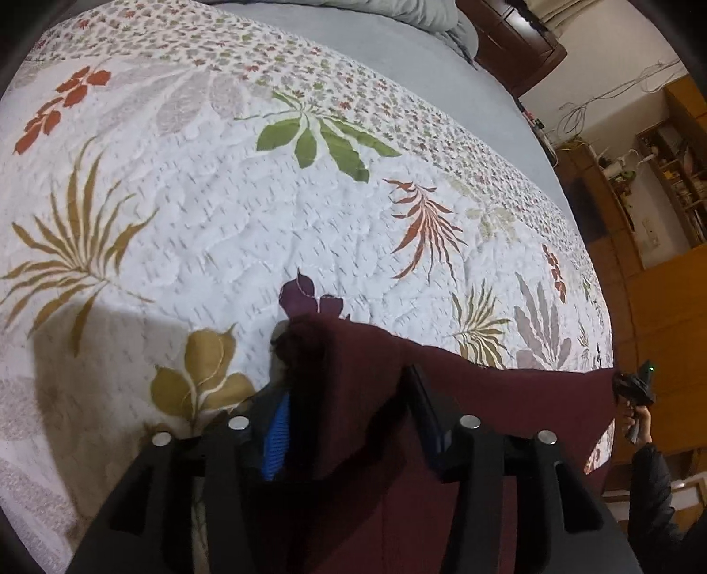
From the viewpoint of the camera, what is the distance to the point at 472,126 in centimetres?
36.9

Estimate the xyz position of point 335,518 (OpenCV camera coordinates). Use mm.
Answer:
(-7, 90, 84)

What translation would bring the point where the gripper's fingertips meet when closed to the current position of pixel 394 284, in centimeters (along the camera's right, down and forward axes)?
(2.6, -4.5, 3.6)

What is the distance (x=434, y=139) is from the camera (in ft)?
0.909

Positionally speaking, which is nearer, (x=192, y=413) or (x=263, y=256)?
(x=192, y=413)

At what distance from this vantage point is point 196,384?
89mm

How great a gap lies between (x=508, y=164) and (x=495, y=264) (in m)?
0.296

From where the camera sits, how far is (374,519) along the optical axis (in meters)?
0.090

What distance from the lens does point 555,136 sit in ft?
4.366

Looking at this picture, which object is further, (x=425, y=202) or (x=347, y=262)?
(x=425, y=202)

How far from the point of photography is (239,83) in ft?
0.479

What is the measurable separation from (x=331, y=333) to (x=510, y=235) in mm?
284

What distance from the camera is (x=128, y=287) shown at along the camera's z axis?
0.269 feet

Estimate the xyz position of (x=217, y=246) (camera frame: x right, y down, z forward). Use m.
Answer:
(-0.062, -0.025, 0.110)

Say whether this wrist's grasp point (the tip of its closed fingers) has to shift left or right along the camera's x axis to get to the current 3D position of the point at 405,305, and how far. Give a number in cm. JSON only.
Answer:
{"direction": "right", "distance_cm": 3.3}

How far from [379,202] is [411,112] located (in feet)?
0.656

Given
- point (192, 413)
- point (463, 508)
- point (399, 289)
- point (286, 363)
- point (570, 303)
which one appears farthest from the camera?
point (570, 303)

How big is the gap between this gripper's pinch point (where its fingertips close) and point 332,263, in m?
0.058

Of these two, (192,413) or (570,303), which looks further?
(570,303)

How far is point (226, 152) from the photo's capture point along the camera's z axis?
0.126m

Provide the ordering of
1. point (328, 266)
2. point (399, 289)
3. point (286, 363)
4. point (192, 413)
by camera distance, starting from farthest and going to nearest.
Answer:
point (399, 289) > point (328, 266) > point (286, 363) > point (192, 413)

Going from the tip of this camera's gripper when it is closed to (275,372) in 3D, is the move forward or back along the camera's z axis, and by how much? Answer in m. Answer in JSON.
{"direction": "back", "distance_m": 0.021}

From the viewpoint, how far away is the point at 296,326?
0.381 ft

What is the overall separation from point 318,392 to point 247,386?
30 millimetres

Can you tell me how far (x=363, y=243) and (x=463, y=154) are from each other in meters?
0.252

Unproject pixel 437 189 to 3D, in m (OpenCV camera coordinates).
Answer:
(0.081, -0.107, 0.235)

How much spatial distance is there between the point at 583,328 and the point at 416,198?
1.323 ft
